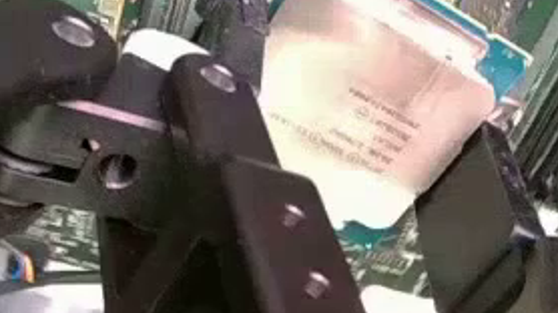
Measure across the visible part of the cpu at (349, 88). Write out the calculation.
True size ≈ 4.3 cm
Edges: (265, 36), (455, 153)
Size in the image = √((455 − 265)² + (153 − 36)²) = 223 px
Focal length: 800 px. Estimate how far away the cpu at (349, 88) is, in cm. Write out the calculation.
Depth = focal length × true size / size in the image = 800 × 4.3 / 223 = 15.4 cm
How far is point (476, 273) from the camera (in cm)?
13.6
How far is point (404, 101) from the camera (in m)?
0.146
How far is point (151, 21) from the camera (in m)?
0.232
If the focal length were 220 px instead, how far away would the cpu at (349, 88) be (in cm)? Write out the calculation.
Depth = focal length × true size / size in the image = 220 × 4.3 / 223 = 4.2 cm
